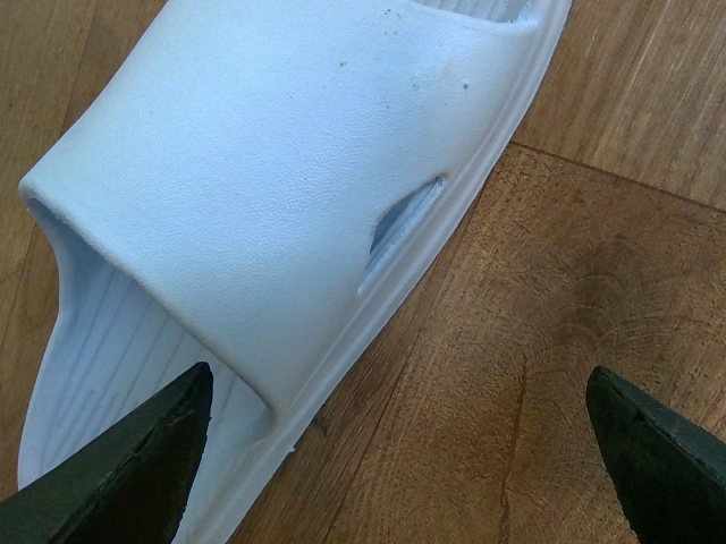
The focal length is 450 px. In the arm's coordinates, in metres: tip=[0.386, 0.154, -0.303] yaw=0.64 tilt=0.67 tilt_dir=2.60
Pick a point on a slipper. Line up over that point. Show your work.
Slipper: pixel (243, 209)
Going straight down, the gripper lands at: (419, 366)
Offset right in the picture ≈ -0.023 m
Offset up in the picture ≈ 0.032 m
Picture right, in the arm's axes = (cos(yaw), sin(yaw)) = (cos(0.64), sin(0.64)) = (0.802, 0.597)
Picture up, in the arm's axes = (-sin(yaw), cos(yaw)) = (-0.597, 0.802)
Move = offset right × picture right + offset up × picture up = -0.023 × (0.802, 0.597) + 0.032 × (-0.597, 0.802) = (-0.038, 0.012) m
New position = tip + move = (0.386, 0.154) + (-0.038, 0.012) = (0.348, 0.166) m
Length of the move = √((-0.038)² + 0.012²) = 0.040 m
Already lined up (within 0.02 m)? 0.040 ≥ 0.02, so no
